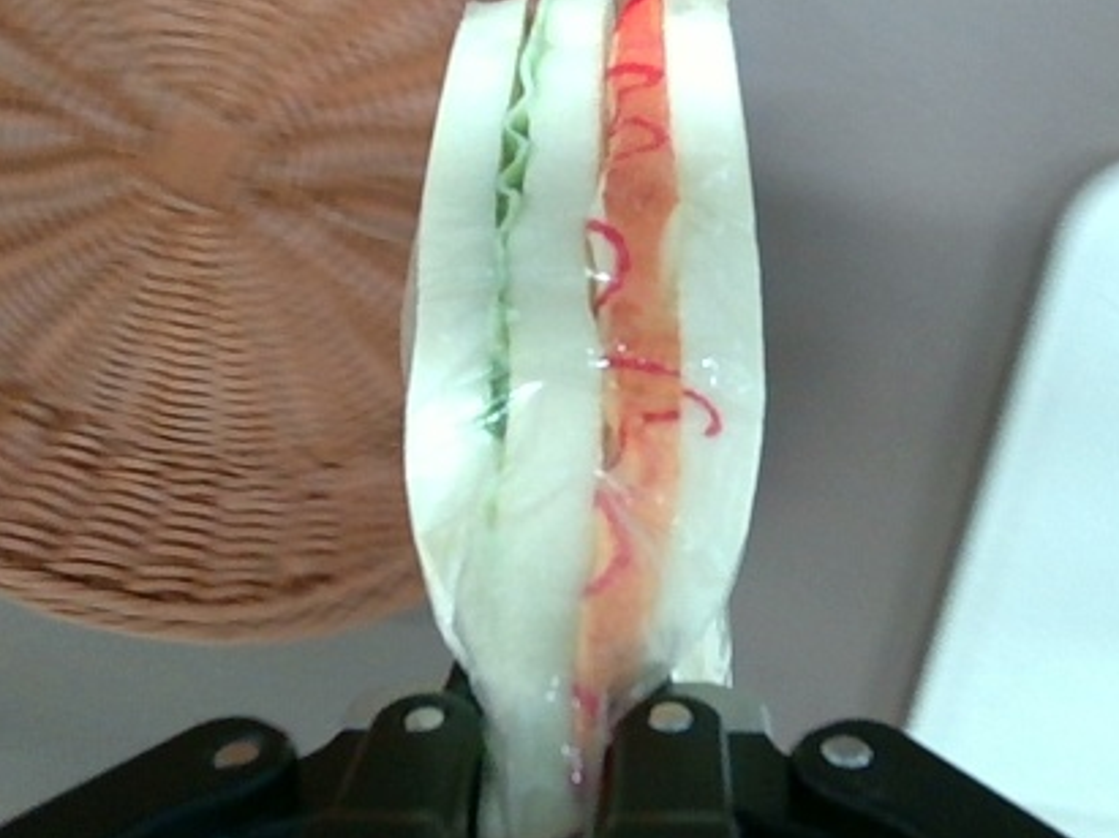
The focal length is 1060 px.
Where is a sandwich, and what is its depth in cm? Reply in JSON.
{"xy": [589, 423], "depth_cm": 14.4}
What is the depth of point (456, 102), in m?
0.17
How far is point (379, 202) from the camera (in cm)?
33.1
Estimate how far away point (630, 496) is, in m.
0.14
